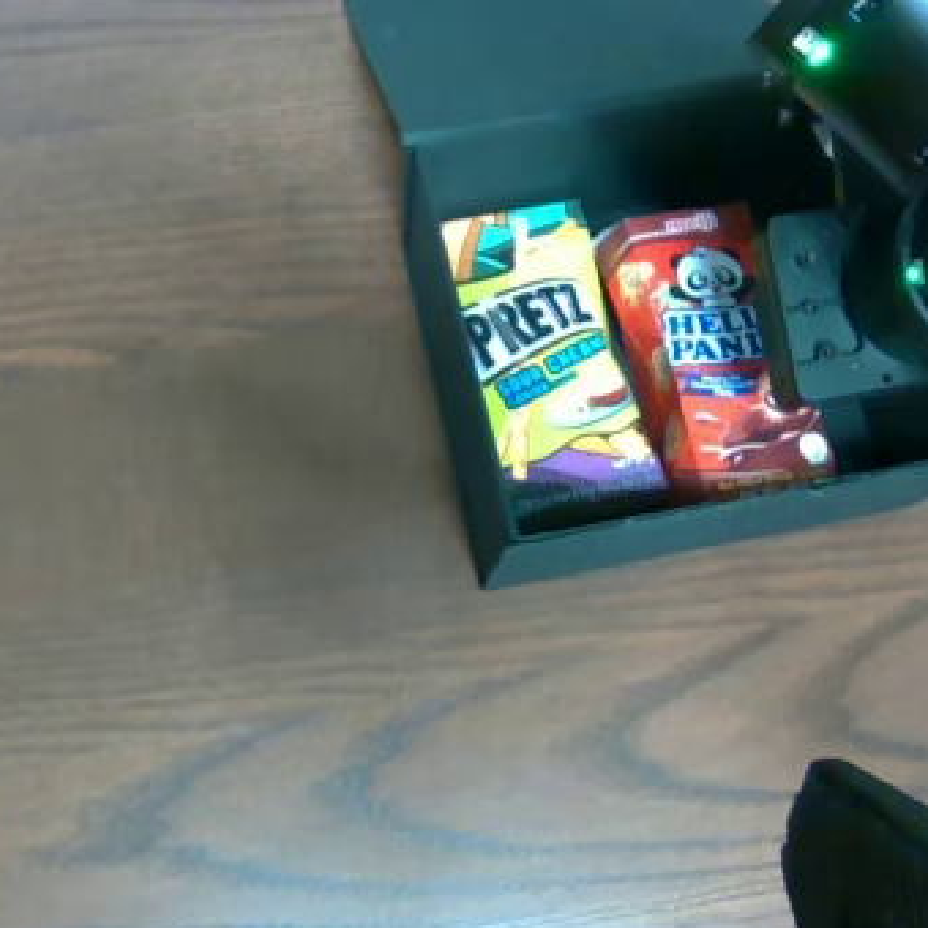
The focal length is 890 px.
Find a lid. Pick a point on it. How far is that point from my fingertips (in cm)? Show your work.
Where the fingertips would meet: at (367, 806), depth ≈ 9.5 cm
Lid: at (481, 64), depth ≈ 40.9 cm
Forward = object depth - fingertip depth = 40.9 - 9.5 = 31.4 cm
Right of the fingertips ≈ 5.0 cm
Down from the fingertips ≈ -23.2 cm
Distance = sqrt(forward^2 + right^2 + down^2) = sqrt(31.4^2 + 5.0^2 + (-23.2)^2) = 39.4 cm
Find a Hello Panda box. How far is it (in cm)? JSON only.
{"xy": [741, 448], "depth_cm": 36.1}
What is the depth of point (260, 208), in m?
0.455
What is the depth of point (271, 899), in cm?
35.8
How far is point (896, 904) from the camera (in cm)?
7.6
